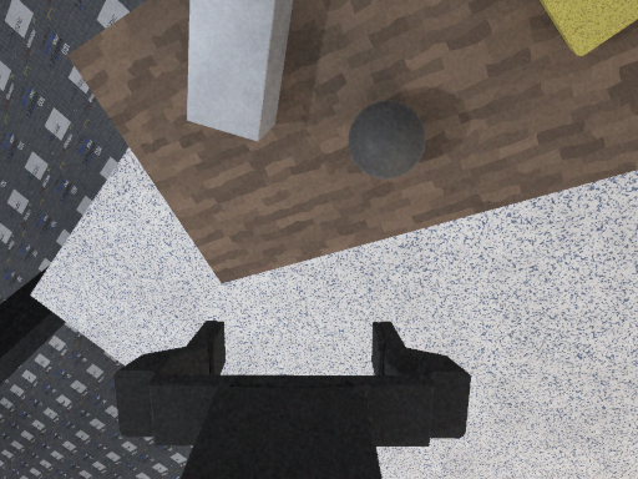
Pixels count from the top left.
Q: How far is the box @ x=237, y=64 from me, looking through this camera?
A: ~35.2 cm
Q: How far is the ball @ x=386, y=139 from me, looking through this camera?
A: ~33.9 cm
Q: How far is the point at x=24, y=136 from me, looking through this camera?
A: ~153.9 cm
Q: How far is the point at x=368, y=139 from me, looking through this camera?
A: ~34.4 cm
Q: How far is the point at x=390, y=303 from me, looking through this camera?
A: ~50.4 cm
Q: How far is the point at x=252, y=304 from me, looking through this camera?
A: ~56.0 cm
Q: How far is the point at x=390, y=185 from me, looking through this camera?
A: ~42.6 cm
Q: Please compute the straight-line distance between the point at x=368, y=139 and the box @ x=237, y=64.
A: ~11.9 cm
